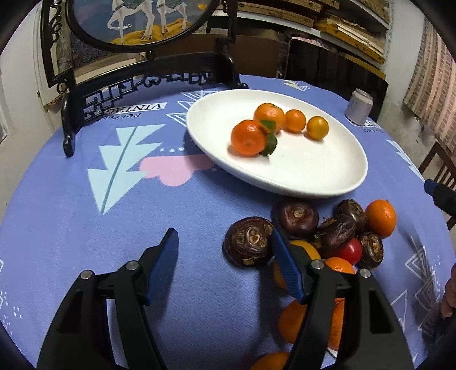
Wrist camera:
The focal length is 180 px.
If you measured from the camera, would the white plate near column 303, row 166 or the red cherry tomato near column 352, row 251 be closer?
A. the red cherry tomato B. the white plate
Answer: A.
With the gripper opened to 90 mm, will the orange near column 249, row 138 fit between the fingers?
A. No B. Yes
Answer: B.
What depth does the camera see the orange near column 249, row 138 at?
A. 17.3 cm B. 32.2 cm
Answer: A.
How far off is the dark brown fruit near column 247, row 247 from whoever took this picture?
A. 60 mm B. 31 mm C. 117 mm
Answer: C.
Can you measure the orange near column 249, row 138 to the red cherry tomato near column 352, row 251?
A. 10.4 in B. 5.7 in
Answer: B.
